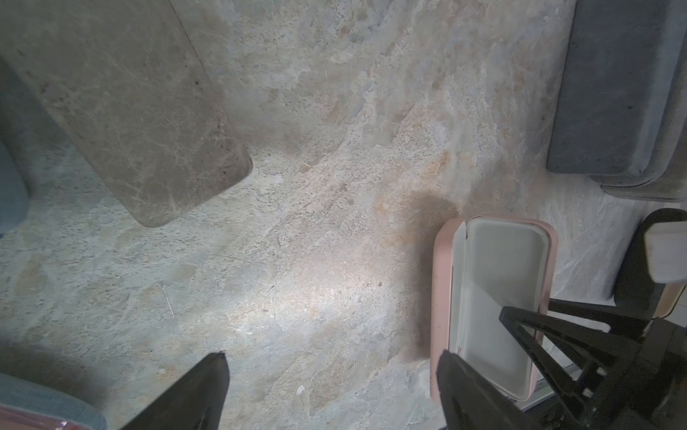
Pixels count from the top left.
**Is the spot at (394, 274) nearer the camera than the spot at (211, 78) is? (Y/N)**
N.

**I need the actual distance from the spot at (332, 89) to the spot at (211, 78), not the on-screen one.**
approx 7.8cm

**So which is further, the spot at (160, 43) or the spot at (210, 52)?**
The spot at (210, 52), it's more distant.

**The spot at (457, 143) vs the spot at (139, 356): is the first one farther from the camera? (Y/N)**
Y.

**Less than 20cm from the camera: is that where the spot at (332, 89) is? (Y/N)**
Y.

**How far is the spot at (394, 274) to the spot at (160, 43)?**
Roughly 21.6cm in a straight line.

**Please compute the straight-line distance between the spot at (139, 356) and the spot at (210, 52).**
Just about 19.1cm.

